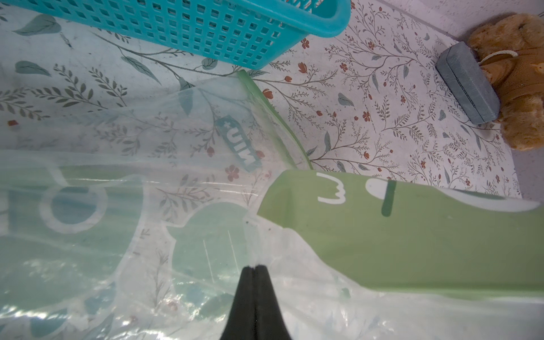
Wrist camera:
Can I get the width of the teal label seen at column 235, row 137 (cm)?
2.3 centimeters
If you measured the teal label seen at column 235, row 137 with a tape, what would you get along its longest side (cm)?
6.4 centimeters
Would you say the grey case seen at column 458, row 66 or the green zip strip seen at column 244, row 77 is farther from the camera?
The grey case
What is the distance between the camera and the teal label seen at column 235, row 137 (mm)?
211 millimeters
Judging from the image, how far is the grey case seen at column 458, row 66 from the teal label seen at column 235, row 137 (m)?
0.450 meters
